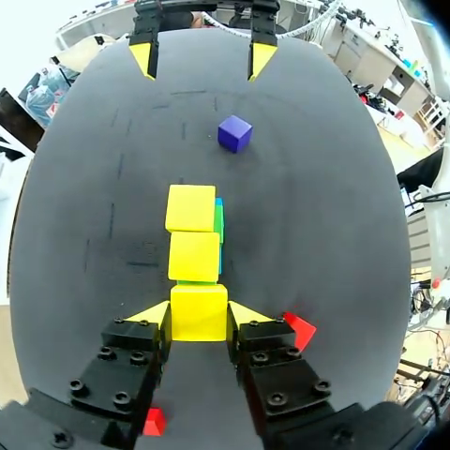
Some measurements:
Given the small yellow cube near (194, 255) and the purple cube near (233, 130), return the one closer to the camera. Return JSON. -> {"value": "small yellow cube"}
Could a parallel gripper set to 0.7 inches close around the small yellow cube near (194, 255)? Return JSON. -> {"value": false}
Let me check the distance from the purple cube near (233, 130) to the small yellow cube near (194, 255). Report lengths in inches. No need to be exact. Return JSON. -> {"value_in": 6}
